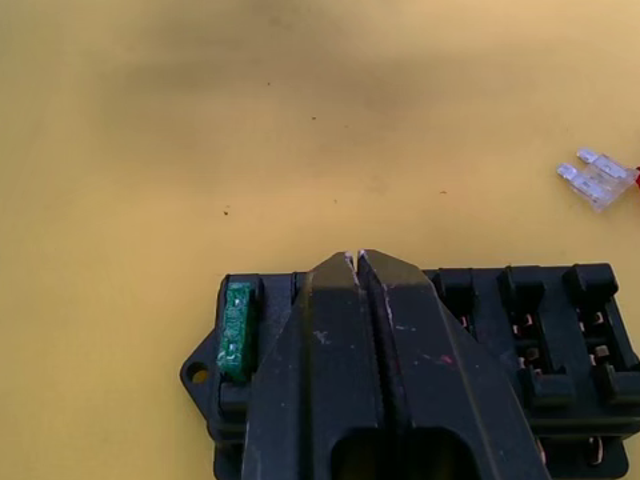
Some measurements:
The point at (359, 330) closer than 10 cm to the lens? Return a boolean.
true
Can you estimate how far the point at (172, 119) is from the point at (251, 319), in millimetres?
about 95 mm
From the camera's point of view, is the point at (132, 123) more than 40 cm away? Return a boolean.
false
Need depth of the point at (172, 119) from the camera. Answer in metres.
about 0.187 m
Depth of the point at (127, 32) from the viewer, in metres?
about 0.210 m
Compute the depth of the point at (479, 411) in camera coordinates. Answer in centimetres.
about 6.1 cm
